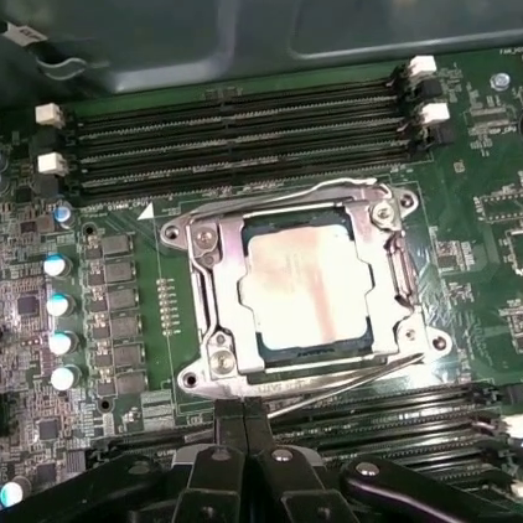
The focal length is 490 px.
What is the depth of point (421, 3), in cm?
17.9
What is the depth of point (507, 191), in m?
0.198
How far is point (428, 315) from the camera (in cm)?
18.6
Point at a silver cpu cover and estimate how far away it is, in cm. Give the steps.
Location: (305, 286)
Edge pixels: (196, 309), (413, 268)
Span in the image = √((413 − 196)² + (309 − 268)²) = 221 px
Real span ≈ 8.3 cm
Depth = focal length × real span ÷ span in the image = 490 × 8.3 ÷ 221 = 18.4 cm
